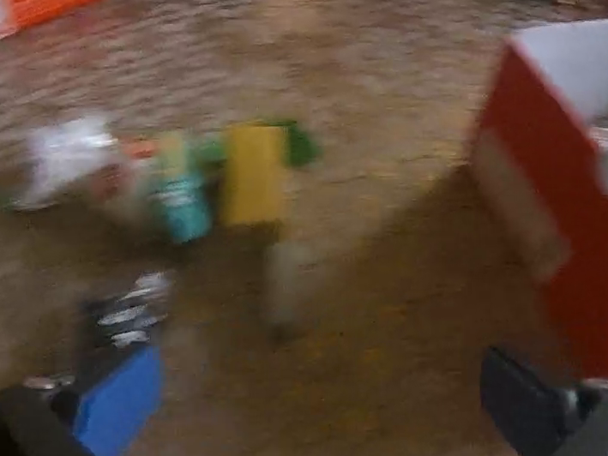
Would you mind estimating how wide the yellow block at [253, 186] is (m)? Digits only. 0.038
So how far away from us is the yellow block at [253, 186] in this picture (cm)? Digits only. 35.4
